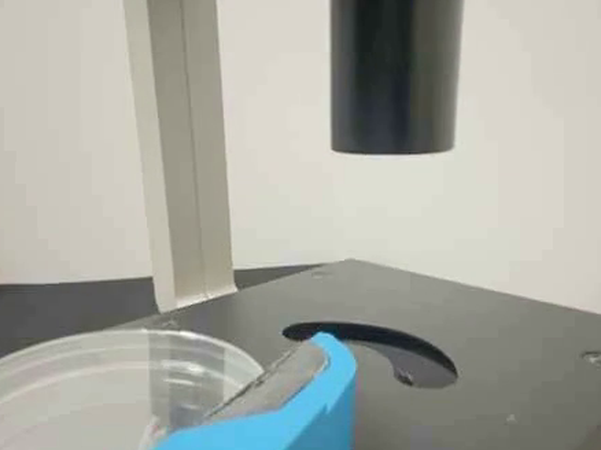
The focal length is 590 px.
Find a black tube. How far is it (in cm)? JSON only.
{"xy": [397, 13], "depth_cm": 19.4}
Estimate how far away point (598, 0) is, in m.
0.630
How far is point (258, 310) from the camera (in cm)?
29.0
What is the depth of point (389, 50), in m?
0.198
